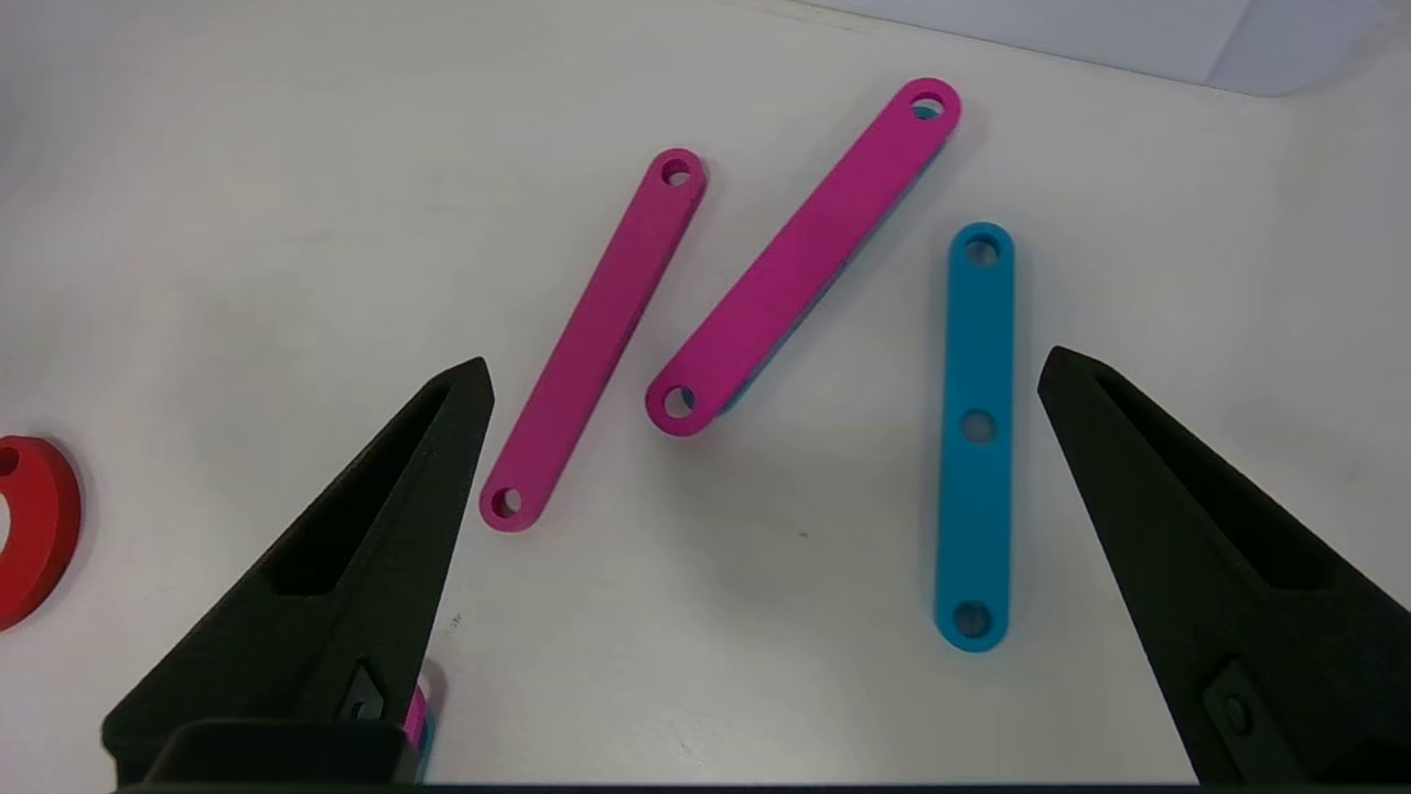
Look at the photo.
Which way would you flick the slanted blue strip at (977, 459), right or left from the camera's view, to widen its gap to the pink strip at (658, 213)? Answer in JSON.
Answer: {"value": "right"}
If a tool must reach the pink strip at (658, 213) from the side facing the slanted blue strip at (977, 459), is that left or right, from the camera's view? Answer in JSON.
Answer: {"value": "right"}
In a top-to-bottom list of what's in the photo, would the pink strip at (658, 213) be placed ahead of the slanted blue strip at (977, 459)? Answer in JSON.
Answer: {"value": "yes"}
